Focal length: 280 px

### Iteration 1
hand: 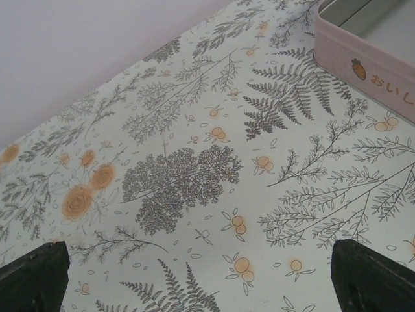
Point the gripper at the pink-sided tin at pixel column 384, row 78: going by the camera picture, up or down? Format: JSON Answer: {"result": "up"}
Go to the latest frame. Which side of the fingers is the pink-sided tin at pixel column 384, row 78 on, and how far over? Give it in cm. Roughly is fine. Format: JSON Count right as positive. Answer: {"right_cm": 15}

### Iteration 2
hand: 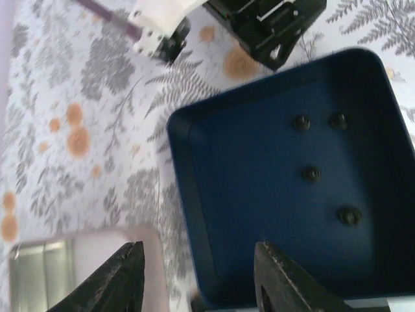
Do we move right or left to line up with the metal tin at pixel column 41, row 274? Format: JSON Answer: {"result": "left"}
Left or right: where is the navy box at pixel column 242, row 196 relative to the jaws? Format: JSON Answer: {"result": "right"}

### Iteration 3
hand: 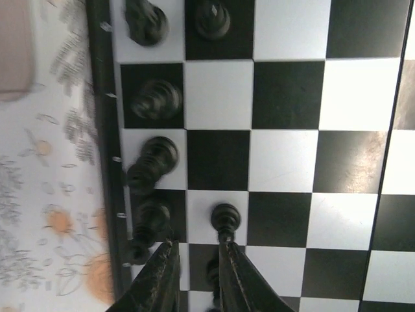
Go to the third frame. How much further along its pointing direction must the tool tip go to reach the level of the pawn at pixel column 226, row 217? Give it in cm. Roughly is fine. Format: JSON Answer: {"result_cm": 4}
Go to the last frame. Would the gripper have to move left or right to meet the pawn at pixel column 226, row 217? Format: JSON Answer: {"result": "right"}
